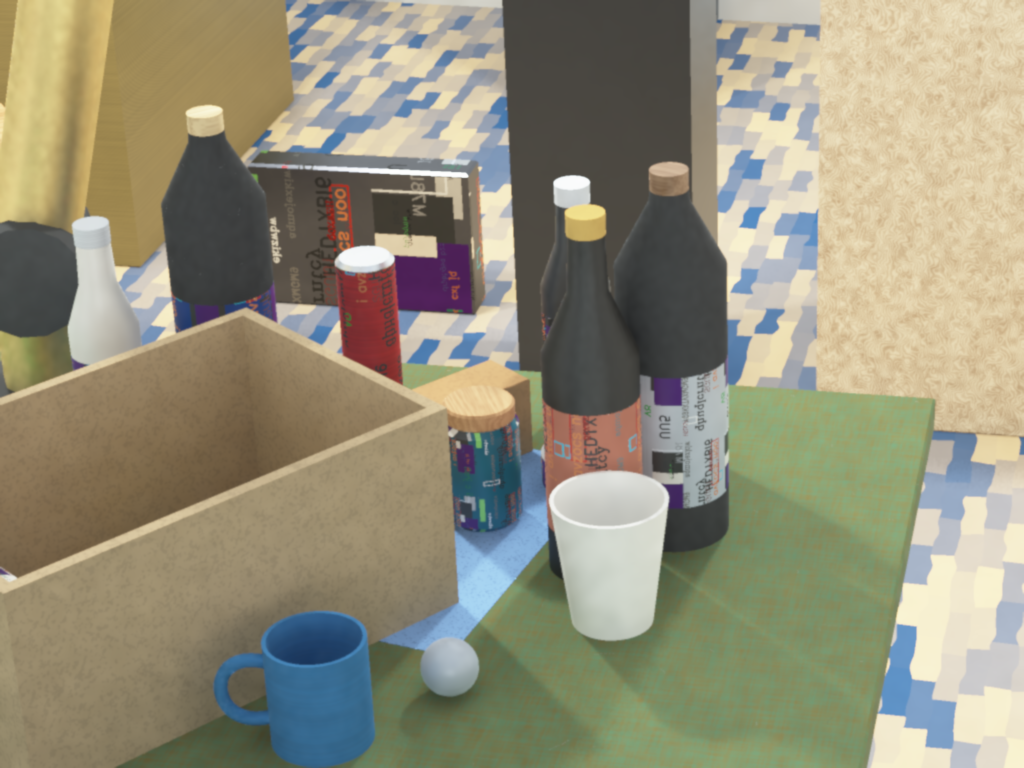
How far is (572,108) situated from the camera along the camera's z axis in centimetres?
336.1

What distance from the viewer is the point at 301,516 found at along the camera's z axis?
1797 mm

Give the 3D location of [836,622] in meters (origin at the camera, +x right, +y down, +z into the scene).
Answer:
(0.246, 0.181, 1.885)

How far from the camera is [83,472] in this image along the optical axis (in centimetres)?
196.9

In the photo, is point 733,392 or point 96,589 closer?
point 96,589

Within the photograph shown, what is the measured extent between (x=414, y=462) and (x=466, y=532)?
0.629 feet

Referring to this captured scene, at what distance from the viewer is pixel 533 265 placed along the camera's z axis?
3480mm

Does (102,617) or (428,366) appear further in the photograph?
(428,366)

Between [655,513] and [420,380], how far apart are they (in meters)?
0.505

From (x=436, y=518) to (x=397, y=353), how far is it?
384 millimetres

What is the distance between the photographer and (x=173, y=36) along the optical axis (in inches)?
163.74

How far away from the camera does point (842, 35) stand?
3228mm

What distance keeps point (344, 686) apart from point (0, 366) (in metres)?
0.695

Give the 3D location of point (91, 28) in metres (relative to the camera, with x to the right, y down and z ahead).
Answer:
(-0.353, -0.298, 2.084)

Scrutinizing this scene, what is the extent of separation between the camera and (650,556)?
72.75 inches

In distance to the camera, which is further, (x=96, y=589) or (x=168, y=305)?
(x=168, y=305)

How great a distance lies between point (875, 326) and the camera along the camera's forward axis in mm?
3399
